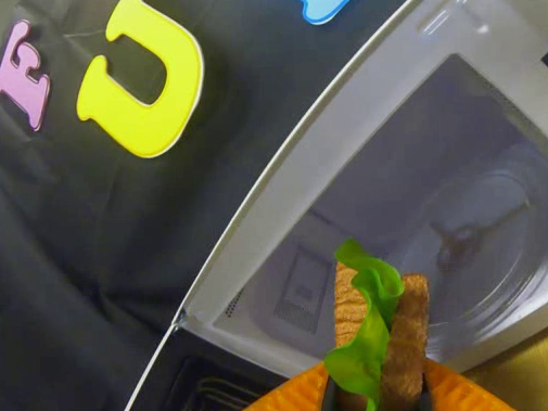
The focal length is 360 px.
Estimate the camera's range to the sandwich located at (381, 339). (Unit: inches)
4.3
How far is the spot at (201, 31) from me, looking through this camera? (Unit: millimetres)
513
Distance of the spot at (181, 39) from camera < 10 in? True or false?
false
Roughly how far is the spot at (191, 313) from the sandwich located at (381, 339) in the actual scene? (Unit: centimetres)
17.6
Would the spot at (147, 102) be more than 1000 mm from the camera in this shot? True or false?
false
